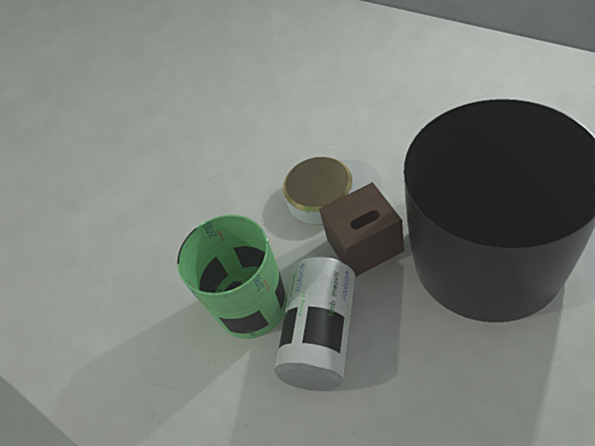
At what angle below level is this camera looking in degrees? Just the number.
53
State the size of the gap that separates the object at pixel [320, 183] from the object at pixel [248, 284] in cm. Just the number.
7.7
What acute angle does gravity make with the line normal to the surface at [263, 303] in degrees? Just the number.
88
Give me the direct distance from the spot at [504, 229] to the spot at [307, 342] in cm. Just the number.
26.2
